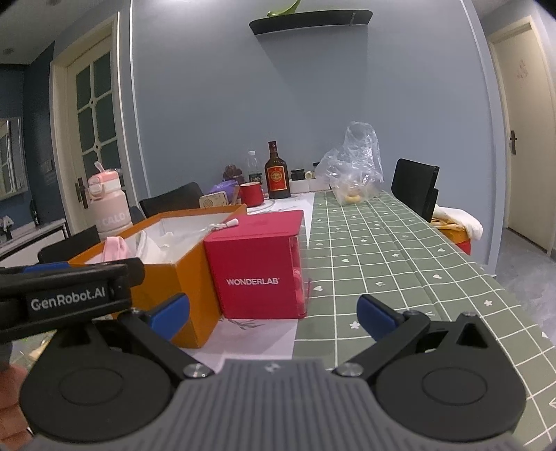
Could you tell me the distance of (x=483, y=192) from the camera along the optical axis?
44.71 inches

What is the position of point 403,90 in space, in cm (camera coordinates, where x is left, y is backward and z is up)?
(-63.9, -103.2, 71.6)

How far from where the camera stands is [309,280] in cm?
42.0

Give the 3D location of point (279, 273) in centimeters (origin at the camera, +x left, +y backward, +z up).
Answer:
(-0.5, -31.1, -4.8)

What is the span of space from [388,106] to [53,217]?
2.530m

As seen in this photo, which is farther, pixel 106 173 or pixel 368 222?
pixel 368 222

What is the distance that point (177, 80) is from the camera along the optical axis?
1153mm

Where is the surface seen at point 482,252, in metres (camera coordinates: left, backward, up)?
(-1.310, -1.255, -0.117)

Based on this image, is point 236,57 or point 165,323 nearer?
point 165,323

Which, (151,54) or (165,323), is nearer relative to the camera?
(165,323)

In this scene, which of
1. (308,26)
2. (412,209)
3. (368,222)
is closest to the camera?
(368,222)

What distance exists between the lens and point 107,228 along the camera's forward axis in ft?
1.404

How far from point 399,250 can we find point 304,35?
1150 mm

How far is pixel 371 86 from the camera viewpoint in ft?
3.463

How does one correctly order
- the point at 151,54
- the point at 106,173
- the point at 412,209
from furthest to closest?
the point at 151,54 > the point at 412,209 > the point at 106,173

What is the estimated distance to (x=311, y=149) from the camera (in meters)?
1.204

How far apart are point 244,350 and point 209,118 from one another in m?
1.217

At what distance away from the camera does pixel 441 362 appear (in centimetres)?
5.1

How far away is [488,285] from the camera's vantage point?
0.293 m

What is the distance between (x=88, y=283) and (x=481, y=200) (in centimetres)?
167.7

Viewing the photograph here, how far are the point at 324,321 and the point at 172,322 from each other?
24.4 centimetres

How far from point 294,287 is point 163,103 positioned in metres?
1.347

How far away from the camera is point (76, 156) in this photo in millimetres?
1524
